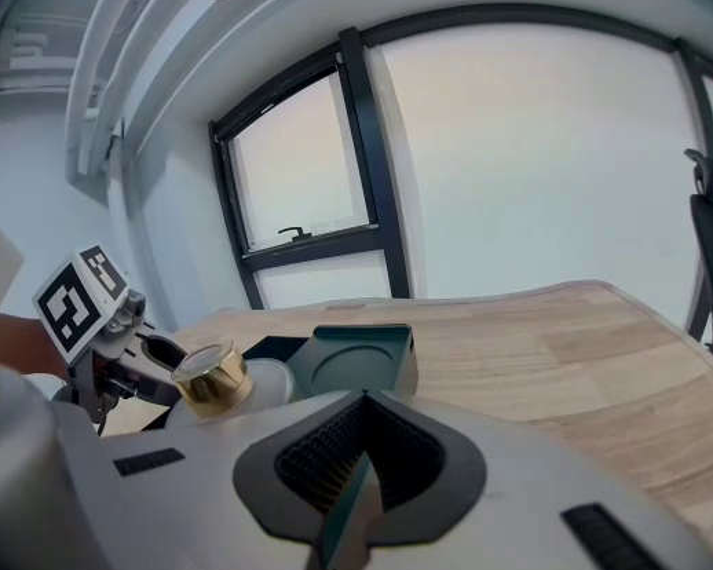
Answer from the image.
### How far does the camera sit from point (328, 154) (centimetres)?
80.1 cm from the camera.

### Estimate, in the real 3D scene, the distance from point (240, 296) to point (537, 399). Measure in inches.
~50.5 in

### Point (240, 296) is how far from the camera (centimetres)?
Maybe 111.3 cm.

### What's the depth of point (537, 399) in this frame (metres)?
The camera is 0.157 m from point (537, 399).

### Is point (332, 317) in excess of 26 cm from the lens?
Yes

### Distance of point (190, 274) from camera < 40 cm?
No

